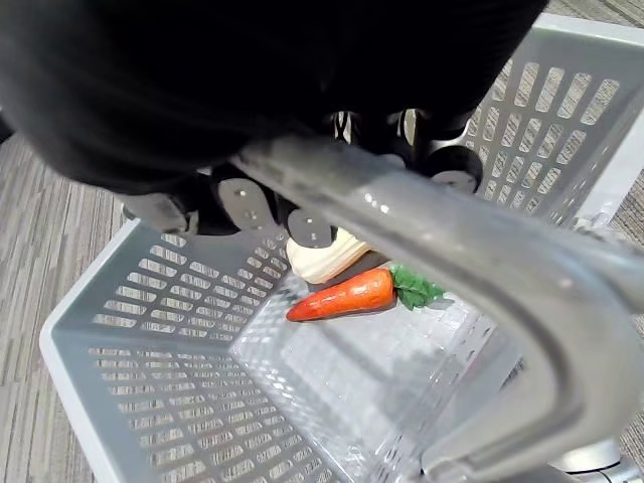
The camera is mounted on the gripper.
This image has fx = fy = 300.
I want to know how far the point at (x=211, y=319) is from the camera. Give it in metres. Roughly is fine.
0.35 m
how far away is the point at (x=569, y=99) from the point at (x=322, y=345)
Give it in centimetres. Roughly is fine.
29 cm
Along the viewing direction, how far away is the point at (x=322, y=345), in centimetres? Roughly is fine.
33 cm
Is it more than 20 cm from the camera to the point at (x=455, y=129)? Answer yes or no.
no
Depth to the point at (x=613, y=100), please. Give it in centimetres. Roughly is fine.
16 cm
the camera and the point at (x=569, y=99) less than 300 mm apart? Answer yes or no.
yes
